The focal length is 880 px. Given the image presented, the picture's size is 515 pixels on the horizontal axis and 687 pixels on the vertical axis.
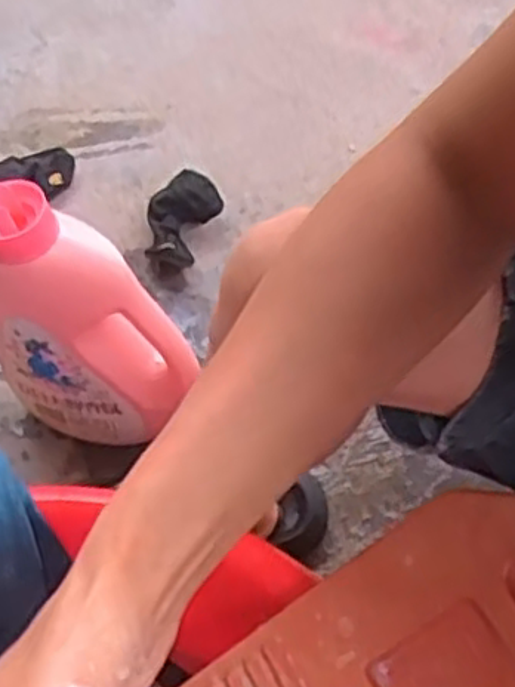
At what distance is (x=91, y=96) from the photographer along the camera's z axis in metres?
1.167

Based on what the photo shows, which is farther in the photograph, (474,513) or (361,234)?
(474,513)

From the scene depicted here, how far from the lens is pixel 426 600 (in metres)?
0.493

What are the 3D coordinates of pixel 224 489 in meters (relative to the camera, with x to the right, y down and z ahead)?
(-0.012, 0.051, 0.312)

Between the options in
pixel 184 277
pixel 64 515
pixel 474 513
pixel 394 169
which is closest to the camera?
pixel 394 169

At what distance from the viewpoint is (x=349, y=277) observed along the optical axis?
0.334m

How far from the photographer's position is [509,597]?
0.472 metres

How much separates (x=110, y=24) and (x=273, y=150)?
34.1cm

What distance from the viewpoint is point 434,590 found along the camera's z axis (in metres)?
0.492

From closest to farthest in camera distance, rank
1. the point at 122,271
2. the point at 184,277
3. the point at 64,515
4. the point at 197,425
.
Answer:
1. the point at 197,425
2. the point at 64,515
3. the point at 122,271
4. the point at 184,277

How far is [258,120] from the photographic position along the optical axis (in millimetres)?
1114

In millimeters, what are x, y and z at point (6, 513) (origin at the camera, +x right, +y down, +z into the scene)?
(-170, 115, 590)

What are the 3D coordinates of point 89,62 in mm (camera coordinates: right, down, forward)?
(-236, -394, 1219)

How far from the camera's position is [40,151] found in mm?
1122

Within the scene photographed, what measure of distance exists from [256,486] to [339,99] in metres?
0.890

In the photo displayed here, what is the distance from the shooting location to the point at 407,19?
119.5 cm

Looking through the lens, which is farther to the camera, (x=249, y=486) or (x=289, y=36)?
(x=289, y=36)

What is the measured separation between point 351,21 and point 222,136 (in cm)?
26.1

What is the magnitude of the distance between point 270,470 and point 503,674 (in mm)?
226

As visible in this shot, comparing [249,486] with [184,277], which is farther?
[184,277]

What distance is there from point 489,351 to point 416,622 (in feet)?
0.566

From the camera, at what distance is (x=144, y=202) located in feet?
3.370

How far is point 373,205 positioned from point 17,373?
0.547 metres
